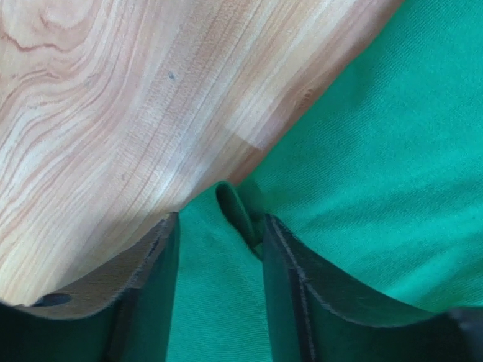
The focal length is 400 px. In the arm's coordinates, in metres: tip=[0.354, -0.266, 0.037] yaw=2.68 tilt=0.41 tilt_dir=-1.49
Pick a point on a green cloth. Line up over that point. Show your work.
Green cloth: pixel (436, 177)
Where the gripper would land: (227, 207)
Error right in the picture ≈ 0.073 m
Error up in the picture ≈ 0.021 m
Picture right, in the arm's axes = (cos(yaw), sin(yaw)) = (cos(2.68), sin(2.68)) = (-0.895, 0.445)
Picture up, in the arm's axes = (-sin(yaw), cos(yaw)) = (-0.445, -0.895)
Move = error right × picture right + error up × picture up = 0.073 × (-0.895, 0.445) + 0.021 × (-0.445, -0.895) = (-0.075, 0.014) m
Goal = tip + move = (0.354, -0.266) + (-0.075, 0.014) = (0.279, -0.252) m
Length of the move = √((-0.075)² + 0.014²) = 0.076 m
Lined up already (within 0.02 m)? 0.076 ≥ 0.02, so no
